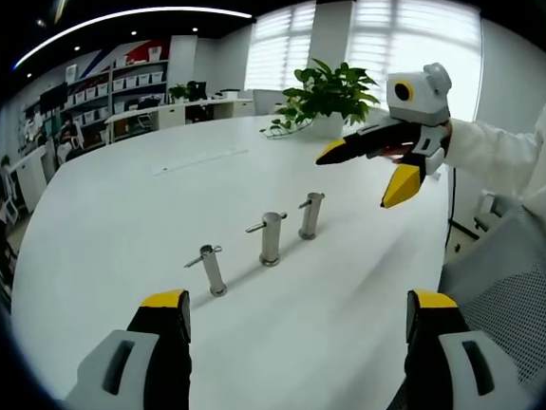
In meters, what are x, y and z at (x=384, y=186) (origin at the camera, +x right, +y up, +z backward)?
(0.285, 0.049, -0.460)

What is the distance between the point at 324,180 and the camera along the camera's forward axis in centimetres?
45.1

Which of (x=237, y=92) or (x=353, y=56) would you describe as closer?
(x=353, y=56)

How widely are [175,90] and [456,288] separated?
3.558m

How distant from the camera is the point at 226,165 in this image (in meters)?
0.489

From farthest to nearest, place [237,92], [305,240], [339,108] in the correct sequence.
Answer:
[237,92] > [339,108] > [305,240]

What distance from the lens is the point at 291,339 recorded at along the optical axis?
0.158 metres

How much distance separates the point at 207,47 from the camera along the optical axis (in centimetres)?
391.7

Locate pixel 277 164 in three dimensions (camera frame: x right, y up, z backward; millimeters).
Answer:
(12, 104, -512)

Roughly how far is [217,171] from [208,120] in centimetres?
363.0

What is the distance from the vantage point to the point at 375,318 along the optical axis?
17.2 cm

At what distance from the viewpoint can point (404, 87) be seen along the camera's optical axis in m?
0.161

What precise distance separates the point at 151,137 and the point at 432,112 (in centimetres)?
97.5

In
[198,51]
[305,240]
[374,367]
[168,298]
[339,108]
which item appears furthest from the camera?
[198,51]

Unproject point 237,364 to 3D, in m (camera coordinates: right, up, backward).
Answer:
(-0.036, -0.139, -0.133)

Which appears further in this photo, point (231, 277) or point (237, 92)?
point (237, 92)

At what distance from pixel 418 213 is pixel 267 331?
1.305ft

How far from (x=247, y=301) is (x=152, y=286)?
116 mm

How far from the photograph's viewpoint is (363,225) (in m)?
0.316

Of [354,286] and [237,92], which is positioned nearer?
[354,286]

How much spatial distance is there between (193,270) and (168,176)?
297 millimetres

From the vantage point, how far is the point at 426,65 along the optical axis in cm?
14.8

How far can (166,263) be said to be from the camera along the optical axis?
0.224 m
